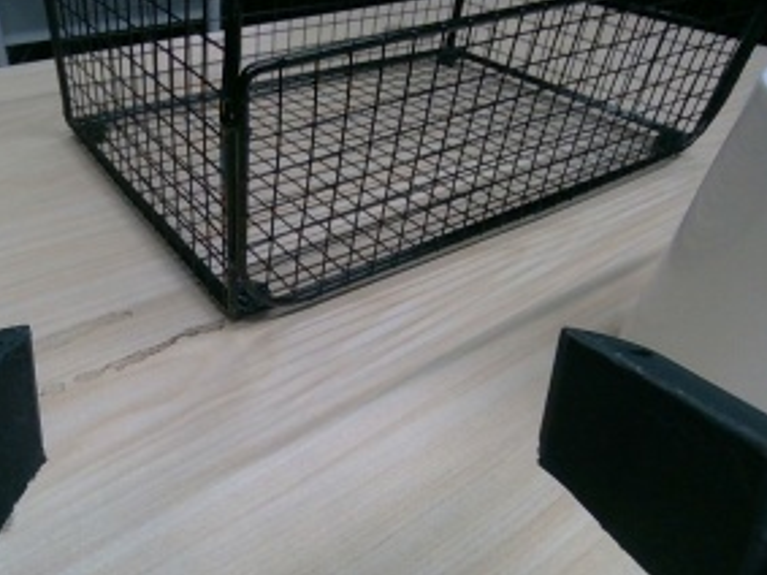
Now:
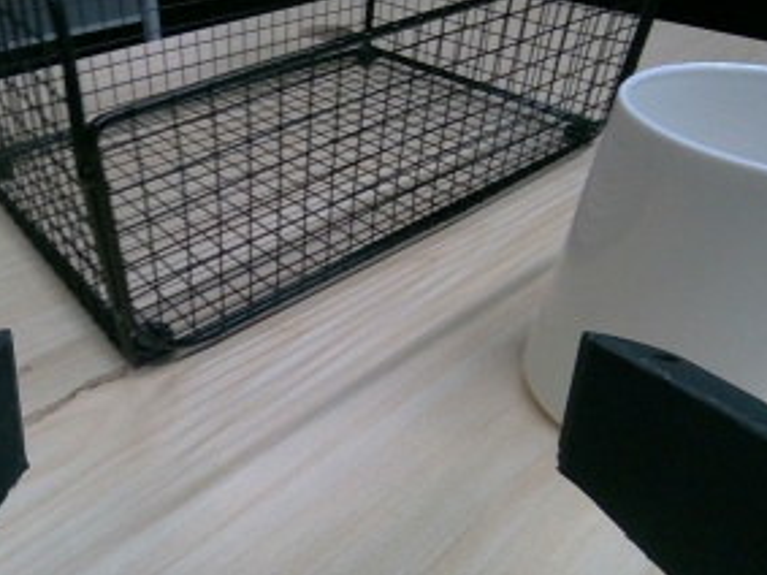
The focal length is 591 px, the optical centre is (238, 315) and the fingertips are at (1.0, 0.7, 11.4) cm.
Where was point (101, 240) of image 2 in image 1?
[229, 186]
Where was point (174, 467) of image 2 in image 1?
[271, 415]
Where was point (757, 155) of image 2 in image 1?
out of view
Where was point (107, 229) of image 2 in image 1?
[238, 175]
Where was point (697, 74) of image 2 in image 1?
out of view
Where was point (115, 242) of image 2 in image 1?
[243, 190]
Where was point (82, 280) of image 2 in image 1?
[180, 238]
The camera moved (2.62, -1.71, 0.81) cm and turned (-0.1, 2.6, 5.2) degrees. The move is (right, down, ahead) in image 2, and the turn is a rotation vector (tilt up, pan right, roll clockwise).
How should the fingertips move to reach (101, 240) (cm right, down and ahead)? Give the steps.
Same point in image 1: (229, 186)
Lens distortion: small
Without the rotation = (229, 186) rotated by (0.1, -2.6, -5.2) degrees = (190, 187)
Parallax in x = 190 - 101 = 89 px
Pixels from centre = 190 - 238 = -48 px
Depth = (focal length * move right - pixels from centre * move ahead) / parallax = (591 * 2.62 - (-48) * 0.81) / 89 = (1548.42 - (-38.88)) / 89 = 1587.3 / 89 = 17.8 cm
Right of the camera = (x - centre x) * depth / focal length = (101 - 238) * 17.8 / 591 = -4.1 cm
Down from the camera = (y - centre y) * depth / focal length = (240 - 315) * 17.8 / 591 = -2.3 cm
From the fingertips = (right, down, depth) - fingertips = (-4.1, -2.3, 17.8) - (1.0, 0.7, 11.4) = (-5.1, -3.0, 6.4) cm
Would closing now pinch that exact spot? no
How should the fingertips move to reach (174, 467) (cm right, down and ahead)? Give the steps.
Same point in image 1: (271, 415)
Lens distortion: small
Without the rotation = (271, 415) rotated by (0.1, -2.6, -5.2) degrees = (253, 412)
Parallax in x = 253 - 174 = 79 px
Pixels from centre = 253 - 238 = 15 px
Depth = (focal length * move right - pixels from centre * move ahead) / parallax = (591 * 2.62 - 15 * 0.81) / 79 = (1548.42 - 12.15) / 79 = 1536.27 / 79 = 19.4 cm
Right of the camera = (x - centre x) * depth / focal length = (174 - 238) * 19.4 / 591 = -2.1 cm
Down from the camera = (y - centre y) * depth / focal length = (467 - 315) * 19.4 / 591 = 5.0 cm
From the fingertips = (right, down, depth) - fingertips = (-2.1, 5.0, 19.4) - (1.0, 0.7, 11.4) = (-3.1, 4.3, 8.0) cm
Would closing now pinch that exact spot? no
